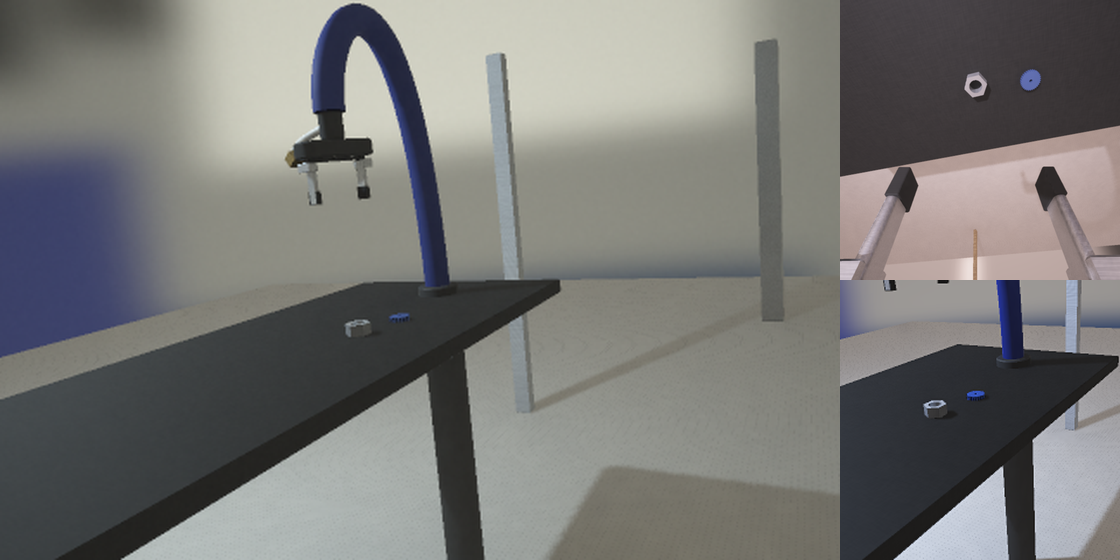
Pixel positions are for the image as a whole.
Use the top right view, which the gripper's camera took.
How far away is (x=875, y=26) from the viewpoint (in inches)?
9.41

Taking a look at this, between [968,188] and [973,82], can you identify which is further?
[968,188]

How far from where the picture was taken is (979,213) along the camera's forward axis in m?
2.247

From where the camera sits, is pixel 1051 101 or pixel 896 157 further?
pixel 896 157

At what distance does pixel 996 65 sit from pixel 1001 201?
2.022 m

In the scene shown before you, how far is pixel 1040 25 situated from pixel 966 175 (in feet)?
5.022

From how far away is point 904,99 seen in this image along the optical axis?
31.9cm

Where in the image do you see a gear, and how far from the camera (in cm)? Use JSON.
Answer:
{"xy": [1028, 77], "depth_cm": 28.6}

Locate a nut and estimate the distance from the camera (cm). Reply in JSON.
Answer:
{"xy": [975, 91], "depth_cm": 29.8}

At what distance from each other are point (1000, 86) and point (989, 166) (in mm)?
1312

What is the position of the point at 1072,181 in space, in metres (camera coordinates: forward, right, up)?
(1.758, 1.092, -0.492)

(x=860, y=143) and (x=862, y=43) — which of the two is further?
(x=860, y=143)

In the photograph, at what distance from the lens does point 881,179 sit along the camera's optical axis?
1.657 m

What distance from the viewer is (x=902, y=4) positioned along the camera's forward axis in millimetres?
223

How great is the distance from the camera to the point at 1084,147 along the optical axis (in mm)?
1401

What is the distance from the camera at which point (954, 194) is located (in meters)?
1.884

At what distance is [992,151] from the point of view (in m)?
1.412

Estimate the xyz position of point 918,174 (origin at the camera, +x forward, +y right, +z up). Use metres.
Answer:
(1.619, -0.664, -0.377)

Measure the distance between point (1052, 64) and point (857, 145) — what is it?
1.654 ft
